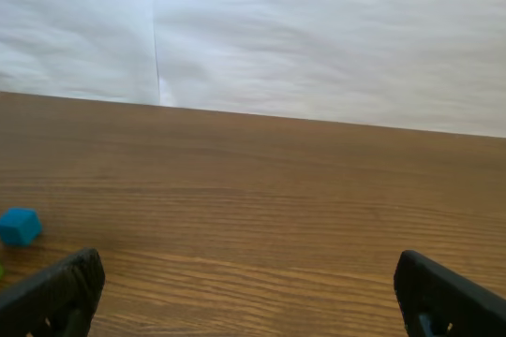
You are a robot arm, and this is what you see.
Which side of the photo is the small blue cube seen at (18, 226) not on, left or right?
Right.
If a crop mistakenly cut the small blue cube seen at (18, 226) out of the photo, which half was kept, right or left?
Right.
